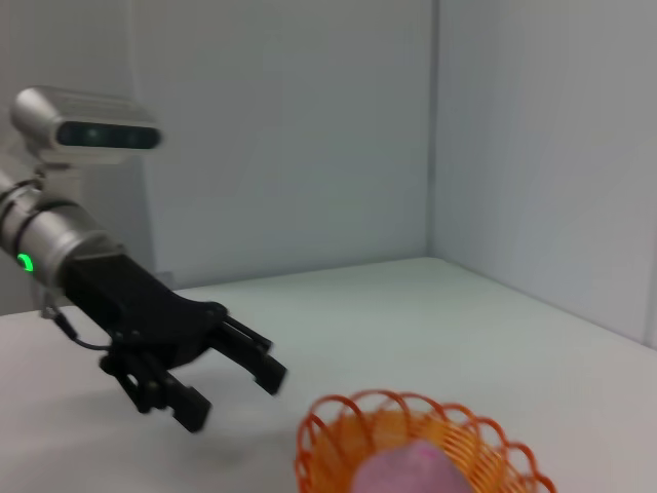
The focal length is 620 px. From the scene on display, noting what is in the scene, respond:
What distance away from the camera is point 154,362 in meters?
0.375

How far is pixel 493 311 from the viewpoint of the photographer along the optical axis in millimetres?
704

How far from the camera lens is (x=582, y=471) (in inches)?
15.74

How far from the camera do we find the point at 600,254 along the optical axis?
2.101 feet

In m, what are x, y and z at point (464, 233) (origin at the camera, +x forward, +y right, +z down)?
(0.875, 0.182, -0.020)

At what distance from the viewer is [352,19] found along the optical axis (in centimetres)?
84.5

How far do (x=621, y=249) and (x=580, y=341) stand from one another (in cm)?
9.9

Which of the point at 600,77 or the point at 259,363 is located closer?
the point at 259,363

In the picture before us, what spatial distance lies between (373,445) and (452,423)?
0.052 meters

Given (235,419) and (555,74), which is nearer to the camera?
(235,419)

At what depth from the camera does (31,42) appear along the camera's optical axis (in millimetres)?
719

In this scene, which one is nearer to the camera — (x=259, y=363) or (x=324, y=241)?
(x=259, y=363)

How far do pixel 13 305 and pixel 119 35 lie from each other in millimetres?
443

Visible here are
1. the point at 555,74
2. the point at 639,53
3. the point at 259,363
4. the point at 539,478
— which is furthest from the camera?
the point at 555,74

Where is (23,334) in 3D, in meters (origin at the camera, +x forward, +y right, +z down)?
(0.689, -0.342, 0.095)

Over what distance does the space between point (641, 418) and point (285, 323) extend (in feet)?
1.197

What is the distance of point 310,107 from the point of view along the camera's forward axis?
2.795ft

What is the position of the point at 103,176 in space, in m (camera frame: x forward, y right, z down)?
(0.788, -0.292, -0.090)

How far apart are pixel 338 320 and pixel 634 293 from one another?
30.1cm

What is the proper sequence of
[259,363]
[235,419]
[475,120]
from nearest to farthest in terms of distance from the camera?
[259,363] < [235,419] < [475,120]

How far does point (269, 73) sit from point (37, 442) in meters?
0.535

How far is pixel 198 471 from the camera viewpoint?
41.7 cm

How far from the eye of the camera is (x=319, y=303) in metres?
0.753
